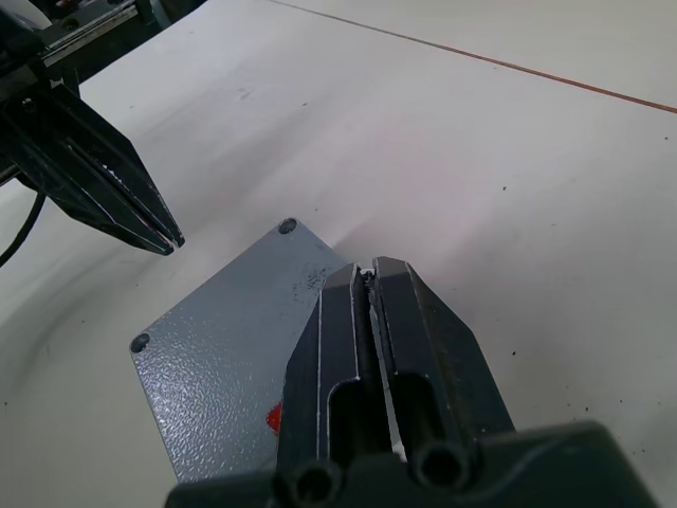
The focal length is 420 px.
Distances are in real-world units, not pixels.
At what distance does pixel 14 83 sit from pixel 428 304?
0.465 ft

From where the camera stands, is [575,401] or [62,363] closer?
[575,401]

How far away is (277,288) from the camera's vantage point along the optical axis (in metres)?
0.13

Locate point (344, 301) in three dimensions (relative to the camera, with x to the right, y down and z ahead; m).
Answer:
(0.001, 0.011, 0.091)

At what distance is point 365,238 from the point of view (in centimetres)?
19.5

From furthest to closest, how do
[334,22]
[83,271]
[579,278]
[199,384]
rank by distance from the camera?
[334,22] → [83,271] → [579,278] → [199,384]

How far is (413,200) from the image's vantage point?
0.20 m

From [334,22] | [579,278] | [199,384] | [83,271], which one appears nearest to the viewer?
[199,384]

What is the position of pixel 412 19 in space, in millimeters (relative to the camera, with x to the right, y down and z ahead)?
(58, -187, 334)

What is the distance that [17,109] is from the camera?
0.13 m

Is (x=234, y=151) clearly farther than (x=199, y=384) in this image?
Yes

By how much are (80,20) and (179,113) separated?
0.19 m

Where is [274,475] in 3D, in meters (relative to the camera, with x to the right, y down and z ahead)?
(-0.009, 0.031, 0.056)

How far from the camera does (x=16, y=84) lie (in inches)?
5.01

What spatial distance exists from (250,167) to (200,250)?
65 mm

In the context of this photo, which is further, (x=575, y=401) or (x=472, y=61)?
(x=472, y=61)

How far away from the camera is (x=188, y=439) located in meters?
0.10

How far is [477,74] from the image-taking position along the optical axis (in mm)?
261

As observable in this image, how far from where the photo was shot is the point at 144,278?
0.22 meters

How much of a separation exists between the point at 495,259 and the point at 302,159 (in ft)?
0.43

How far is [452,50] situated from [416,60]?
27 mm

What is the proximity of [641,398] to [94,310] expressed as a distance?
0.24 m

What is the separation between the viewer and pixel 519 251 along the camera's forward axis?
0.562 feet
